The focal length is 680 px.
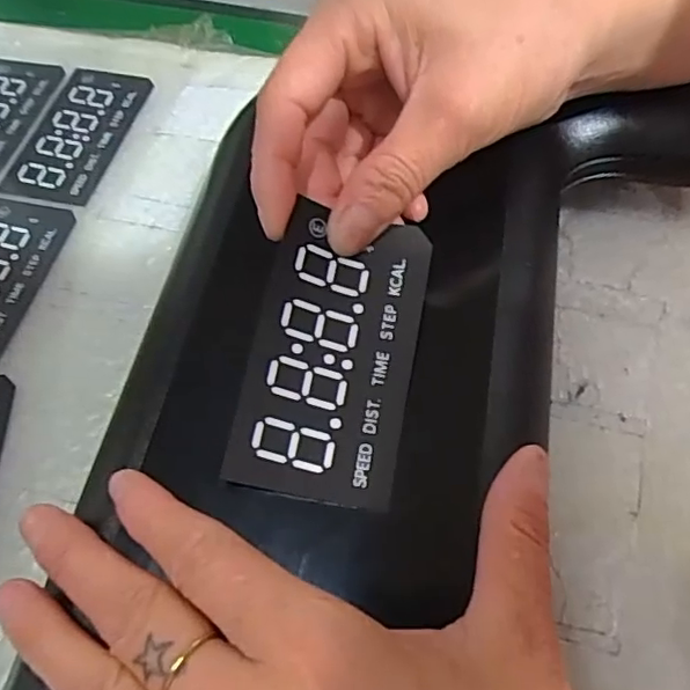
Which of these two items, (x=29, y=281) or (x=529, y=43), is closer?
(x=529, y=43)

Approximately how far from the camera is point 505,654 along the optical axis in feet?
0.494

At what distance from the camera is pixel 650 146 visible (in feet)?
0.914

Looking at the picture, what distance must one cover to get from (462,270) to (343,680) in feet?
0.623

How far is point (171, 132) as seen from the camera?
34.4 cm

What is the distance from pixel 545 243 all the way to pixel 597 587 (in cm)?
12.6

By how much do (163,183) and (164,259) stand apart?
0.046m

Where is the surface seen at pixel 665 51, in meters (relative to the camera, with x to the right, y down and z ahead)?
(0.116, -0.107, 0.246)

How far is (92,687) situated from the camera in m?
0.157

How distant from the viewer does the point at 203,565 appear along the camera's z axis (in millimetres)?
163

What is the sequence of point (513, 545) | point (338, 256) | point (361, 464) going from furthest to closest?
point (338, 256) → point (361, 464) → point (513, 545)

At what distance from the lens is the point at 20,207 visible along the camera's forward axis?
321mm

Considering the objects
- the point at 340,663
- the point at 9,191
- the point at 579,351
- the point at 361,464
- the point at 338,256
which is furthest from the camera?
the point at 9,191

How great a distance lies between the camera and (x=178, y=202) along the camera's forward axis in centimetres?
32.0

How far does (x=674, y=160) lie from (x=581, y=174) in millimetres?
38

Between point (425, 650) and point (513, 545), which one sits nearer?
point (425, 650)

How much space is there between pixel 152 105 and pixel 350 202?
0.194 metres

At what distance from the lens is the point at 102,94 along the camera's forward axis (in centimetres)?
35.9

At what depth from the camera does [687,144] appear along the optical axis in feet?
0.921

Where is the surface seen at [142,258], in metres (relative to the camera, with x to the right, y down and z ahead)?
(-0.091, -0.039, 0.305)

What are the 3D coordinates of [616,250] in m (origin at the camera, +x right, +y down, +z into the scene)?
(0.115, -0.040, 0.288)

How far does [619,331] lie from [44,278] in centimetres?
24.7
